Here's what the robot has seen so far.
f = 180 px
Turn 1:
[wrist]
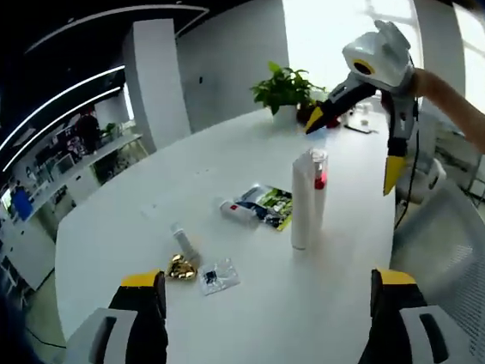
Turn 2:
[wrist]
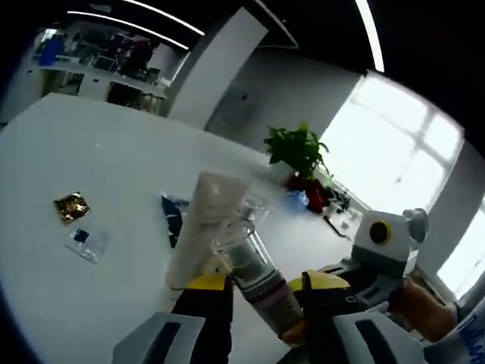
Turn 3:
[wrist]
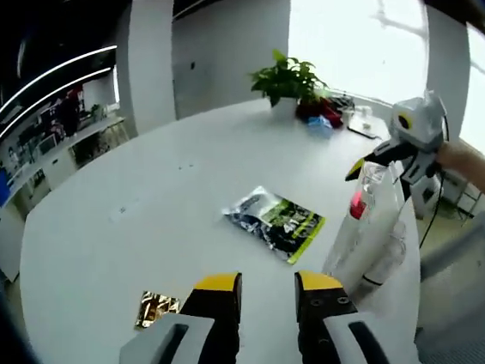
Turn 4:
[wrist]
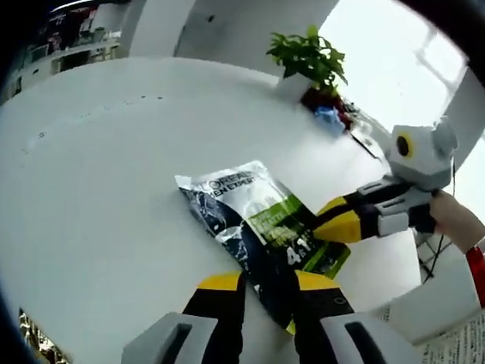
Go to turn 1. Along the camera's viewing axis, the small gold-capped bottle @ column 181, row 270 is 29.8 cm out.
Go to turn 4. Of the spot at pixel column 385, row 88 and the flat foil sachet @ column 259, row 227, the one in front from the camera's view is the flat foil sachet @ column 259, row 227.
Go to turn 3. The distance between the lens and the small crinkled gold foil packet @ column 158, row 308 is 18.2 cm.
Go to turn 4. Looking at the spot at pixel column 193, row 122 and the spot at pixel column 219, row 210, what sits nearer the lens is the spot at pixel column 219, row 210.
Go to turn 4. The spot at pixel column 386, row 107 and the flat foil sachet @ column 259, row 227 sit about 223.2 cm from each other.
